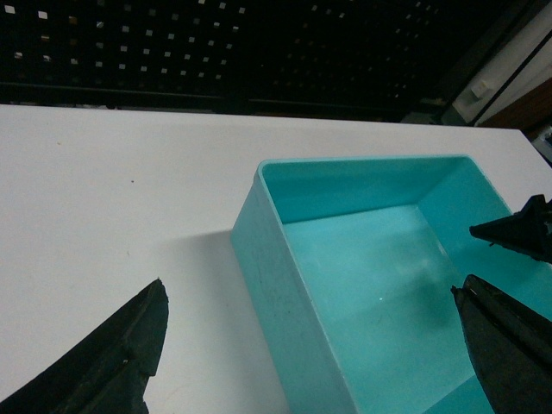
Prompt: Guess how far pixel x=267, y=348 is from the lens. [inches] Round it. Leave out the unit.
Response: 12

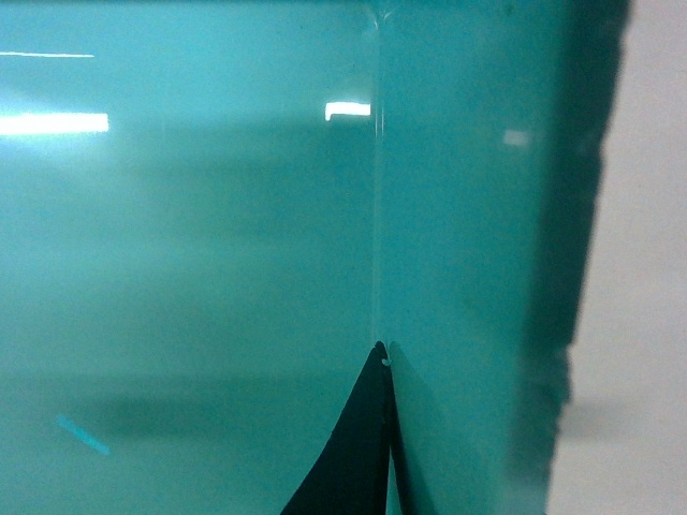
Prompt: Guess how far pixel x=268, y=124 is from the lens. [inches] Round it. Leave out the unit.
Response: 5

